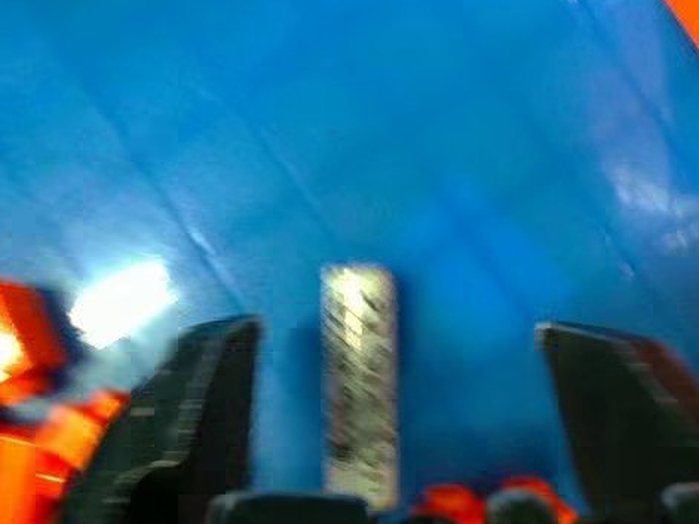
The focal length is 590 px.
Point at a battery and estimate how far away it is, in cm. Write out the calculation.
Position in the image: (359, 299)
Edge pixels: (324, 388), (397, 386)
Size in pixels = √((397 − 324)² + (388 − 386)²) = 73 px
Real size ≈ 1.4 cm
Depth = focal length × real size / size in pixels = 590 × 1.4 / 73 = 11.3 cm
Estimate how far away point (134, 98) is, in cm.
13.0
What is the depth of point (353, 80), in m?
0.13
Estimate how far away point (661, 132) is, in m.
0.13
